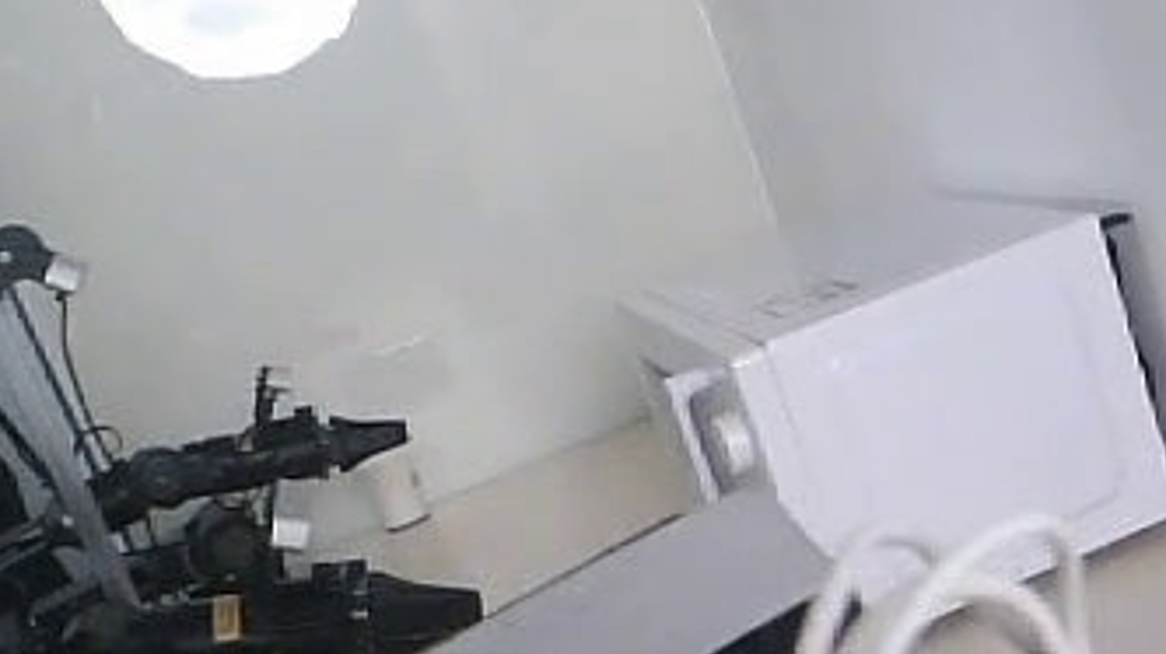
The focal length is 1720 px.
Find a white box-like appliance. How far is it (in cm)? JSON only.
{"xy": [912, 365], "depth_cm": 125.0}
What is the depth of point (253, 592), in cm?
112.2
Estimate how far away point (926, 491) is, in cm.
126.5
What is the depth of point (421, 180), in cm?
213.2
